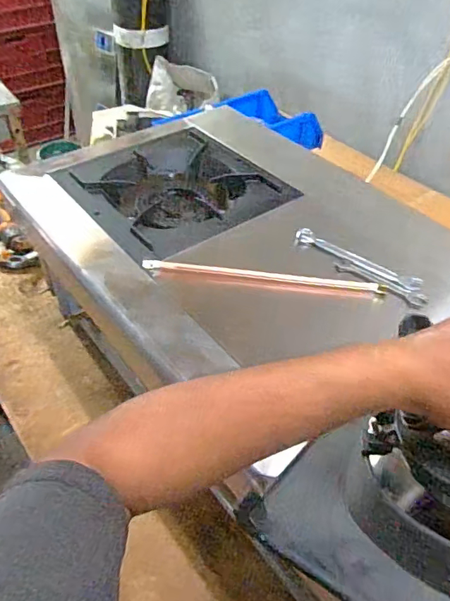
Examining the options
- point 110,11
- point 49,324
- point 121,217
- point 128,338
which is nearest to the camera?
point 128,338

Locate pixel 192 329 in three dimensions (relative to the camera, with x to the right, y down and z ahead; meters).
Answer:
(-0.037, 0.033, 0.538)

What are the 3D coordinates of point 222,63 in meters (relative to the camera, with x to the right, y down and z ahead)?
(-0.011, -0.892, 1.792)

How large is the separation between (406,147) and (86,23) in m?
1.793

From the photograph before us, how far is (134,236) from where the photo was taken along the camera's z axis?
2.163ft

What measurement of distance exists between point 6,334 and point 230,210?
53.8cm

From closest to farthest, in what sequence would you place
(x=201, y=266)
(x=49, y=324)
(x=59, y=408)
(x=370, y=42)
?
(x=201, y=266), (x=59, y=408), (x=49, y=324), (x=370, y=42)

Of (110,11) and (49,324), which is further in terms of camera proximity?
(110,11)

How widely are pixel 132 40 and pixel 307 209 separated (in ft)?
5.677

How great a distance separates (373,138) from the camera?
1513mm

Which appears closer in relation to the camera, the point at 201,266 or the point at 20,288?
the point at 201,266

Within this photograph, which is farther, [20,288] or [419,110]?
[419,110]

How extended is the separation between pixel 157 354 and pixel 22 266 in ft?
2.135

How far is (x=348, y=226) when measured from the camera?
27.15 inches

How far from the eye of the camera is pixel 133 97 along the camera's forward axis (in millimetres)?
2094

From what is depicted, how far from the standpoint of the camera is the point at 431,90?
1252 mm

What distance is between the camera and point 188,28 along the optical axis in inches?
81.42

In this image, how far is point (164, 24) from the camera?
1964 mm

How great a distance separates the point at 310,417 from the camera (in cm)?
30.7

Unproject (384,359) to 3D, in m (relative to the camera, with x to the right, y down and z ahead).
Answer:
(0.099, 0.037, 0.295)

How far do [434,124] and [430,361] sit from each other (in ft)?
3.985

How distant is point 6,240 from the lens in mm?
1114

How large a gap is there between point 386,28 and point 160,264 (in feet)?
3.856
